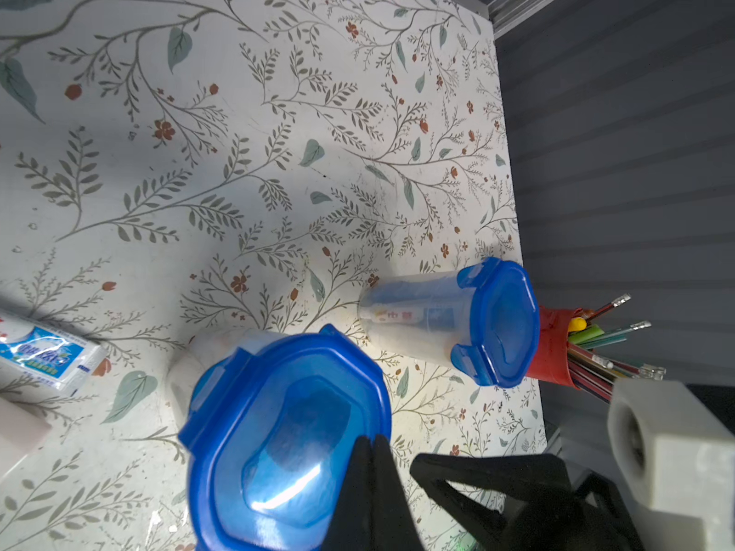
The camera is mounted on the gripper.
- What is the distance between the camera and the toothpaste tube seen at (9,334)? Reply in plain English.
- The camera sees the toothpaste tube seen at (9,334) at a depth of 16.0 centimeters.
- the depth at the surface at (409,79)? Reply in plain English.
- From the lens, the surface at (409,79) is about 37.7 centimeters away.
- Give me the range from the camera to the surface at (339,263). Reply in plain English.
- The depth of the surface at (339,263) is 30.6 centimeters.
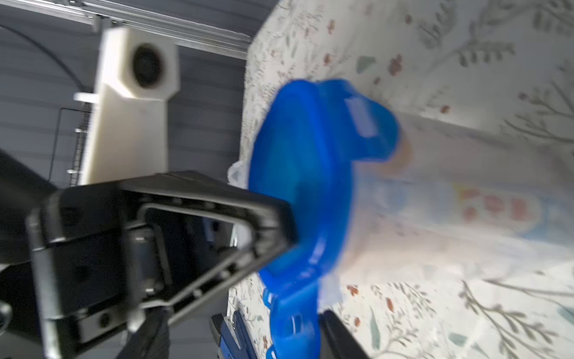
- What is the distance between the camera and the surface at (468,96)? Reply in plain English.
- The camera sees the surface at (468,96) at a depth of 21.9 centimeters.
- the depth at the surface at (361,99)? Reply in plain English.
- From the lens, the surface at (361,99) is about 10.9 centimeters away.
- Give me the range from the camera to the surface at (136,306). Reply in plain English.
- The depth of the surface at (136,306) is 11.8 centimeters.
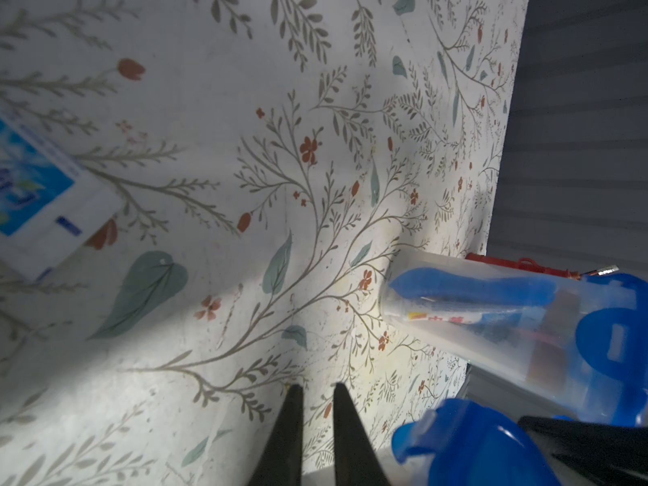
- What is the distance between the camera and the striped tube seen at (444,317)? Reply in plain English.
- The camera sees the striped tube seen at (444,317) at a depth of 20.3 centimeters.
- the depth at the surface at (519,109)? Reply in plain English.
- From the lens, the surface at (519,109) is about 50.8 centimeters away.
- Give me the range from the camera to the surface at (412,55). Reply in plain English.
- The depth of the surface at (412,55) is 20.4 centimeters.
